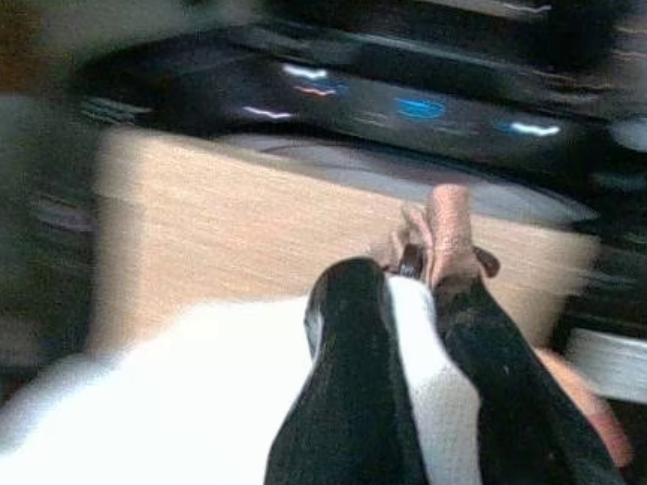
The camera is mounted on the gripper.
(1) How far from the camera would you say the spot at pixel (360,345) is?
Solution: 6.8 cm.
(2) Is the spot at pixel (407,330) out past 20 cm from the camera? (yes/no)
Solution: No.
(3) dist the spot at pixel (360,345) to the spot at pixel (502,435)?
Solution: 1.8 cm.
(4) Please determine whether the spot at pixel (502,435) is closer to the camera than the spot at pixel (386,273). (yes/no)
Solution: Yes.
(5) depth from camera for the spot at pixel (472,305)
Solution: 7.8 cm.
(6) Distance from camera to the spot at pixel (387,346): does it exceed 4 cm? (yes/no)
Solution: Yes.
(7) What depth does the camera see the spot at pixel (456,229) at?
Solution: 9.7 cm.
